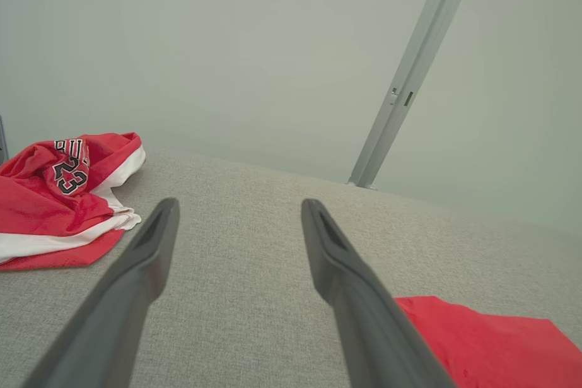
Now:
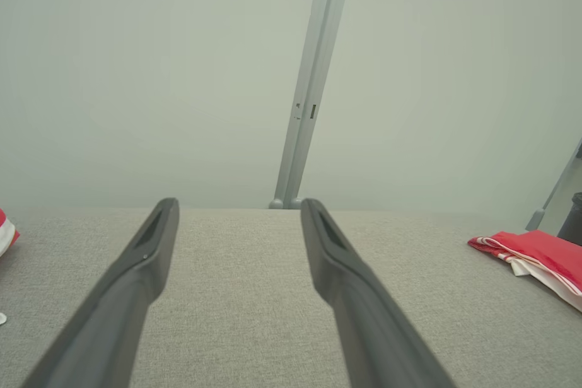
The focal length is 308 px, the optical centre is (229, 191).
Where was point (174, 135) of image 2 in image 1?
[266, 102]
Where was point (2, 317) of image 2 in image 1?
[138, 217]
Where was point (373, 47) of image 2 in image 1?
[492, 39]
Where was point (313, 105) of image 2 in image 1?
[410, 92]
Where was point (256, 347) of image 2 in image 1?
hidden
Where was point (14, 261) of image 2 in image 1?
[140, 180]
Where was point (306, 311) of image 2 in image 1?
[391, 272]
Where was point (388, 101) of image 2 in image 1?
[496, 100]
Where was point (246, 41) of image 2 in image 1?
[357, 16]
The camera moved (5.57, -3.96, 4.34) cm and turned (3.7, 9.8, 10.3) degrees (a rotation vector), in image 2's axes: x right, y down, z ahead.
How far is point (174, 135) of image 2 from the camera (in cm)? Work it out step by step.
Match in image 1: (266, 102)
Lens distortion: small
With the camera's turn undone = (266, 102) rotated by (-3.7, -9.8, -10.3) degrees = (199, 123)
Shift in x = 199 - 174 = 25 px
Pixels from centre = 199 - 229 = -30 px
Depth = (focal length × move right - pixels from centre × move ahead) / shift = (308 × 5.57 - (-30) × 4.34) / 25 = (1715.56 - (-130.2)) / 25 = 1845.76 / 25 = 73.8 cm
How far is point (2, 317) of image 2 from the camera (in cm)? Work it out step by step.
Match in image 1: (138, 217)
Lens distortion: too large to triangulate
Depth by eye ≈ 26.3 cm
